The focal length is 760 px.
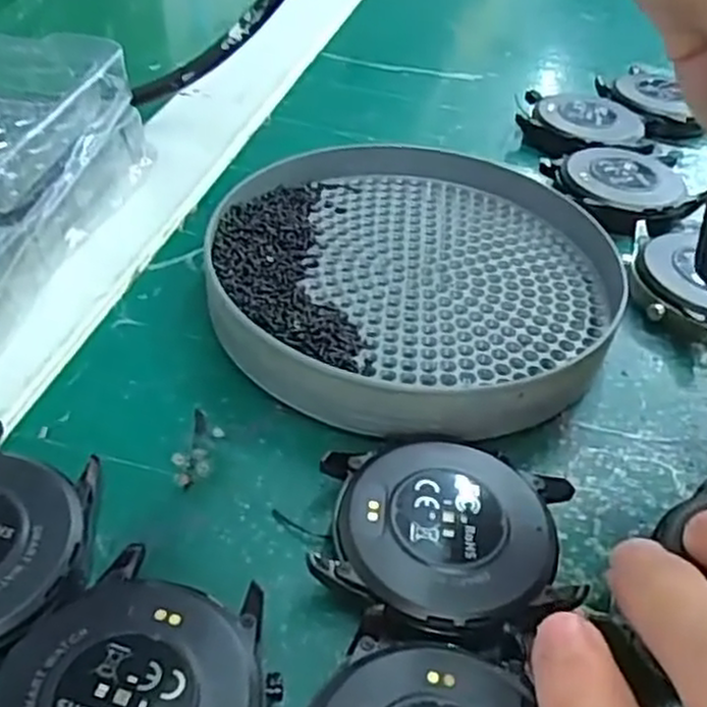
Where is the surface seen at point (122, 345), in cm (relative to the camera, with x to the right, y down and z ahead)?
(-6.1, -0.2, 20.0)

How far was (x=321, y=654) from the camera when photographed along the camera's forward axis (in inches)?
5.60

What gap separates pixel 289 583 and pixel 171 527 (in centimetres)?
2.9

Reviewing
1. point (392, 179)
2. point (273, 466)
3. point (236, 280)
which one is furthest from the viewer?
point (392, 179)

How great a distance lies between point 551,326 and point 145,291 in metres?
0.114

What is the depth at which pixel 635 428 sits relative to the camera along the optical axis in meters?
0.191

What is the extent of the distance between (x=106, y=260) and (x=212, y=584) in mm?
112

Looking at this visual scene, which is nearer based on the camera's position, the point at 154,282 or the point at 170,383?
the point at 170,383

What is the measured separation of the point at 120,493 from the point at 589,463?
108mm

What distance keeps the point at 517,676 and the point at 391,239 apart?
135 millimetres

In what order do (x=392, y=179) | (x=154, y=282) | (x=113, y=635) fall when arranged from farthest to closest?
(x=392, y=179), (x=154, y=282), (x=113, y=635)

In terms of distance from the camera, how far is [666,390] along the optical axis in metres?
0.202

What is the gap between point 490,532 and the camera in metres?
0.151

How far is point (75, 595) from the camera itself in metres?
0.137

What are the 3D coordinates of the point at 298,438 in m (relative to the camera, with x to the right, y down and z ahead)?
(-0.013, 0.020, 0.181)

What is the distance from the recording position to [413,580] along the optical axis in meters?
0.143

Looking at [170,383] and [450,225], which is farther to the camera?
[450,225]

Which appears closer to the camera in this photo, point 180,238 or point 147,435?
point 147,435

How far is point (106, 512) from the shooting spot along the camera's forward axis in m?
0.161

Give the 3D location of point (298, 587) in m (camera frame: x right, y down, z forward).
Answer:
(-0.011, 0.047, 0.151)

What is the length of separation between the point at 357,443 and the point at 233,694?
68 millimetres

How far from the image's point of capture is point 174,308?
0.701ft

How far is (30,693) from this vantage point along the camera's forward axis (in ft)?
0.402
